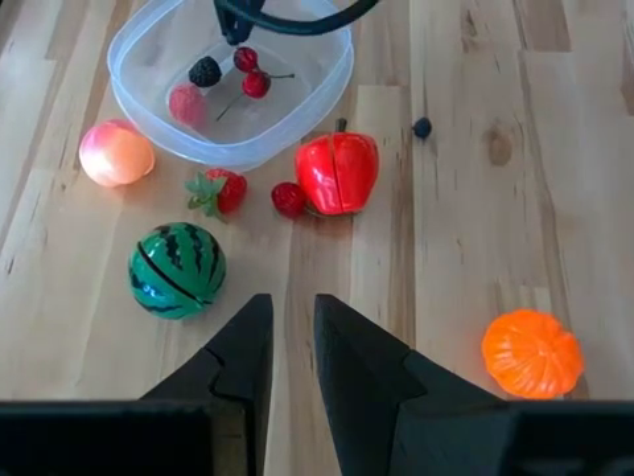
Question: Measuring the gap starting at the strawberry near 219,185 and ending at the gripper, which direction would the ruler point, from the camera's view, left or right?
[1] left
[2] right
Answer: 2

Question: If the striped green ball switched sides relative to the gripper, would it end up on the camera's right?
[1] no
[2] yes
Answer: 2

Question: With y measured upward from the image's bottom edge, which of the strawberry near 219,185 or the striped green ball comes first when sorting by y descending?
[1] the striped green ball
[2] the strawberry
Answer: 2

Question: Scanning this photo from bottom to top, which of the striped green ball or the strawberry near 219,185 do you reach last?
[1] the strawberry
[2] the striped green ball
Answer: 1

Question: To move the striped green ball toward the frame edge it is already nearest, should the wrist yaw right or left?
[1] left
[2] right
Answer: 2

